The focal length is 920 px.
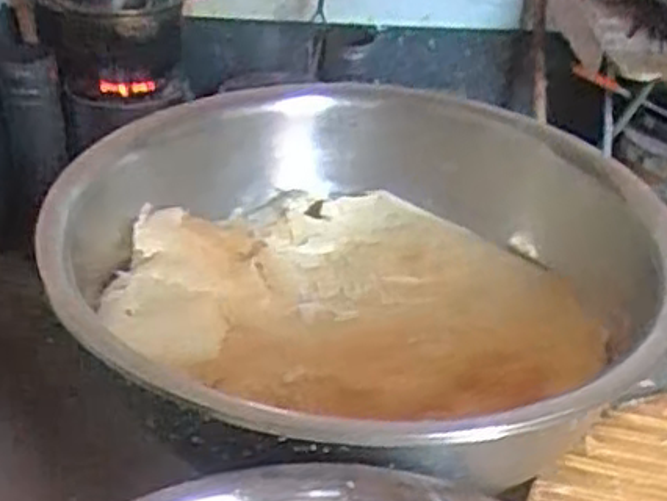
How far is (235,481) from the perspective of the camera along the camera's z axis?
2.439ft

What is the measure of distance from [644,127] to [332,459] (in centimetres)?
134.2

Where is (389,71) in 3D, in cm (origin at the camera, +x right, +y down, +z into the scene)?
(12.7, -40.9, 209.8)

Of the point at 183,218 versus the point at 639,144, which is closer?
the point at 183,218

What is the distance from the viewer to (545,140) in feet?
3.979

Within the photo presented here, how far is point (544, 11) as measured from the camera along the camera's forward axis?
2075 millimetres

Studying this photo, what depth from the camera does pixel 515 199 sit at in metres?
1.220

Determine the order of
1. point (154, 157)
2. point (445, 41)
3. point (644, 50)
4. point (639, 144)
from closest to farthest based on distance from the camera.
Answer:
point (154, 157)
point (644, 50)
point (639, 144)
point (445, 41)

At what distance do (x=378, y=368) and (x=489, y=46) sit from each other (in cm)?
129.7

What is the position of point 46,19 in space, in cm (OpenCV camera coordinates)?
(-58.4, -47.0, 189.7)

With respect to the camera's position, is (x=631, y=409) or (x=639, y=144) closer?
(x=631, y=409)

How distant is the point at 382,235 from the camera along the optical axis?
1.228 meters

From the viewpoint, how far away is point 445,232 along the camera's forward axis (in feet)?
4.104

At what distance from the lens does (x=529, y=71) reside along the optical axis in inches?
82.16

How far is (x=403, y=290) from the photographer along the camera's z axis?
114.8cm

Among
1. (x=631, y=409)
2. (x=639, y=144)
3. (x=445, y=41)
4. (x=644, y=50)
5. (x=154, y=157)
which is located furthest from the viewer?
(x=445, y=41)

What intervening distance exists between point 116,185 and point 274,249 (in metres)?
0.211

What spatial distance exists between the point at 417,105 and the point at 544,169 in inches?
7.39

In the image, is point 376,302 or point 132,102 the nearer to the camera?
point 376,302

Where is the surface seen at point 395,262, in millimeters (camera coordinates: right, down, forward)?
(82, 16, 1210)

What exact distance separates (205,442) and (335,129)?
526 mm

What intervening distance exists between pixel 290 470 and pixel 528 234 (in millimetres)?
594

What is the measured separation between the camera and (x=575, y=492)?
0.952 m
